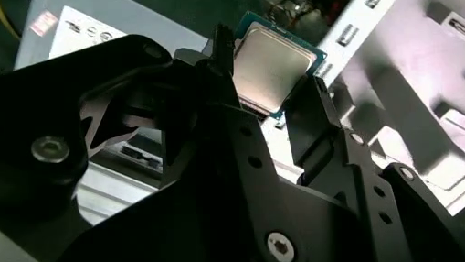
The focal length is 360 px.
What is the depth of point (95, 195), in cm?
44.0
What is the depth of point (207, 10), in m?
0.232
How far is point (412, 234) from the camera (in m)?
0.100
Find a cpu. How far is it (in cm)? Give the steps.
Location: (269, 68)
Endpoints: (246, 103), (286, 32)
Size in the image = √((286 − 246)² + (103 − 32)²) = 81 px
Physical size ≈ 3.5 cm
Distance = focal length × physical size / size in the image = 360 × 3.5 / 81 = 15.6 cm
